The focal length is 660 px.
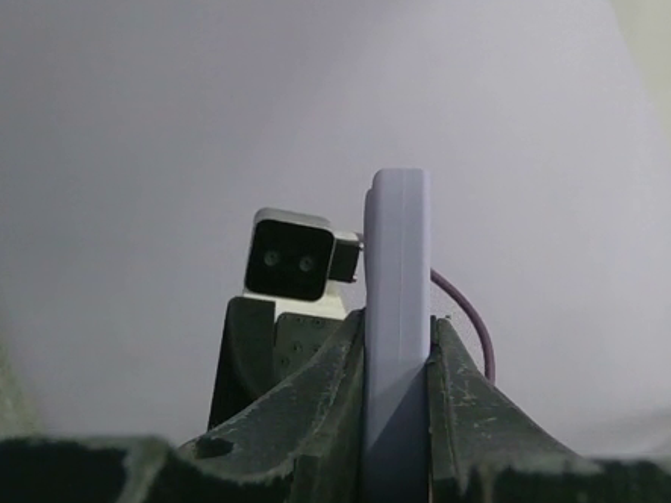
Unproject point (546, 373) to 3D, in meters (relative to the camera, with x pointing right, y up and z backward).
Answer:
(0.286, -0.166, -0.858)

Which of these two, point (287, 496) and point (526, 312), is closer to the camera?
point (287, 496)

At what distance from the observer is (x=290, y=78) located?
0.844 m

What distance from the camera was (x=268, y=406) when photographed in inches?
3.66

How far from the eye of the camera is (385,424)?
106mm

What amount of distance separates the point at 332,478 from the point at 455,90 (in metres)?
0.826

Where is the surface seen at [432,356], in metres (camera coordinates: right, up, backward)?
(0.017, -0.018, -0.111)

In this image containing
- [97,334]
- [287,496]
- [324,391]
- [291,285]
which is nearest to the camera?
[287,496]

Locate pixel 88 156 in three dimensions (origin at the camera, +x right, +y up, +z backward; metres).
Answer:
(-0.293, 0.114, -0.837)

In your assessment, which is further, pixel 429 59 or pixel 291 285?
pixel 429 59

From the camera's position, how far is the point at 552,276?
85.8 centimetres

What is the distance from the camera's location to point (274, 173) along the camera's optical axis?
838 mm

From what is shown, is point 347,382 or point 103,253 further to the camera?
point 103,253

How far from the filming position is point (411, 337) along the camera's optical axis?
112mm

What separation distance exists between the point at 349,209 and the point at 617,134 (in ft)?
1.274

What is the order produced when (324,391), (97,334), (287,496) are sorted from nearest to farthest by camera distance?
(287,496)
(324,391)
(97,334)

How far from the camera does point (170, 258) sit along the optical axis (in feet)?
2.730

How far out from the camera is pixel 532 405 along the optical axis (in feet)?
2.811

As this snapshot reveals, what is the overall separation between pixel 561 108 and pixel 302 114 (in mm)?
349

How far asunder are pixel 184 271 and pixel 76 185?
16.3cm

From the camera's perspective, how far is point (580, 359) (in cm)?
86.1

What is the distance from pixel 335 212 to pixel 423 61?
231mm
